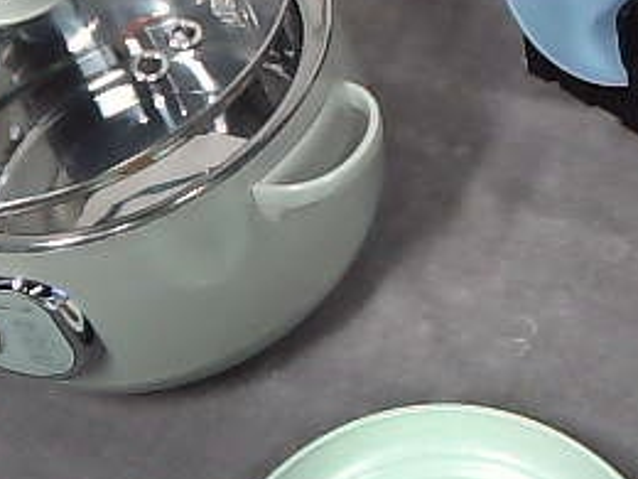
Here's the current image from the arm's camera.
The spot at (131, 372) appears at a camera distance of 529 mm.
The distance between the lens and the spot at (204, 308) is 505 mm.
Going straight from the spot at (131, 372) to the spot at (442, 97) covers 251 mm.
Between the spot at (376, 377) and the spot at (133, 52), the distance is 229 mm.
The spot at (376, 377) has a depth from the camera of 550 mm.
